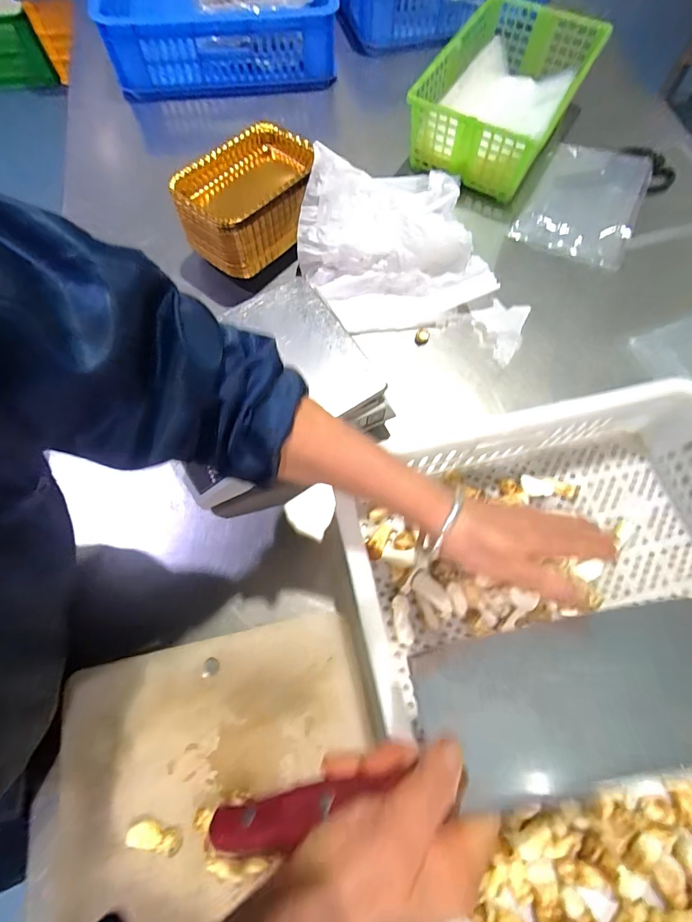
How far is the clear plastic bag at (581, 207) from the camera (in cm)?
65.4
